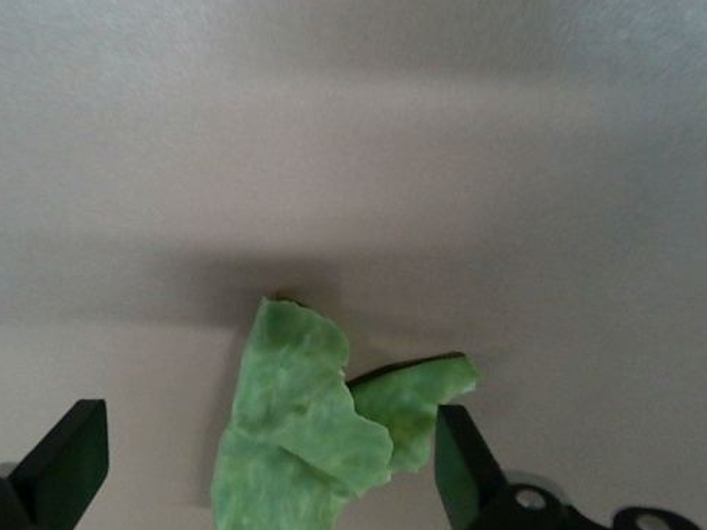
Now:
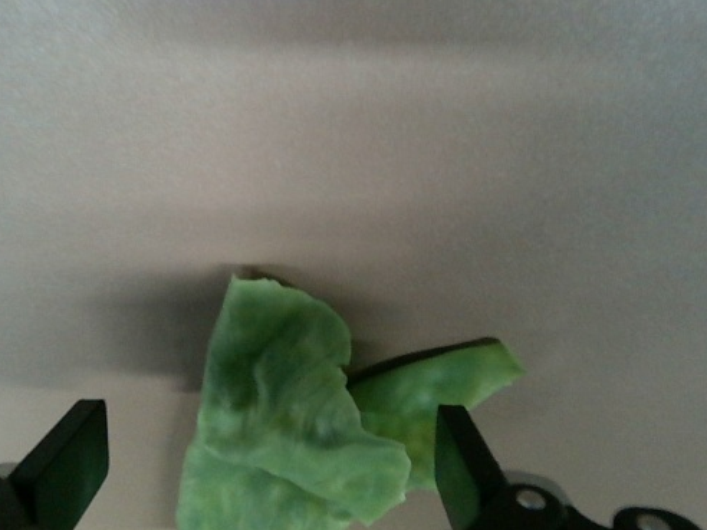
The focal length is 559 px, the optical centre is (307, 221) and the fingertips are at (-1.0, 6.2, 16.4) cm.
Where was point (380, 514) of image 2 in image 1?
[369, 486]
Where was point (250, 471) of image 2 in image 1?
[271, 451]
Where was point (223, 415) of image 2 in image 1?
[251, 404]
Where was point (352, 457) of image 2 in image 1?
[348, 438]
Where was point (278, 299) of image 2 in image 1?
[296, 316]
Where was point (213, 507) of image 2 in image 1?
[240, 481]
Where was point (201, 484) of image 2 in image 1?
[233, 461]
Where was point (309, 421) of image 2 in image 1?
[316, 408]
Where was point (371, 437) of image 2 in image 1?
[362, 421]
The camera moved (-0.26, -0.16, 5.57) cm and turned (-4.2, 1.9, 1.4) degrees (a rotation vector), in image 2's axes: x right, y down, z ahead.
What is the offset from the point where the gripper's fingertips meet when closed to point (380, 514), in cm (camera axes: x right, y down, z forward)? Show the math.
Same point in image 1: (369, 486)
Lens distortion: small
With the camera's turn undone = (369, 486) rotated by (4.2, -1.9, -1.4) degrees = (354, 435)
Disparity in y = 435 - 514 = -79 px
Pixels from centre = 435 - 221 = 214 px
Depth = (focal length · move down - pixels from centre · move ahead) / disparity = (559 · (-0.16) - 214 · 5.57) / (-79) = (-89.44 - 1191.98) / (-79) = -1281.42 / (-79) = 16.2 cm
Right of the camera = (x - centre x) · depth / focal length = (380 - 307) · 16.2 / 559 = 2.1 cm
Down from the camera = (y - centre y) · depth / focal length = (514 - 221) · 16.2 / 559 = 8.5 cm
Offset = (right, down, depth) - fingertips = (2.1, 8.5, 16.2) - (-1.0, 6.2, 16.4) = (3.1, 2.3, -0.2) cm
Would closing now pinch that exact spot? no
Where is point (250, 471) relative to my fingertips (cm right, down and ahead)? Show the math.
Same point in image 1: (271, 451)
Lens distortion: small
With the camera's turn undone = (271, 451) rotated by (4.2, -1.9, -1.4) degrees = (259, 406)
Disparity in y = 406 - 471 = -65 px
Pixels from centre = 406 - 221 = 185 px
Depth = (focal length · move down - pixels from centre · move ahead) / disparity = (559 · (-0.16) - 185 · 5.57) / (-65) = (-89.44 - 1030.45) / (-65) = -1119.89 / (-65) = 17.2 cm
Right of the camera = (x - centre x) · depth / focal length = (250 - 307) · 17.2 / 559 = -1.8 cm
Down from the camera = (y - centre y) · depth / focal length = (471 - 221) · 17.2 / 559 = 7.7 cm
Offset = (right, down, depth) - fingertips = (-1.8, 7.7, 17.2) - (-1.0, 6.2, 16.4) = (-0.8, 1.5, 0.8) cm
Would closing now pinch that exact spot? maybe
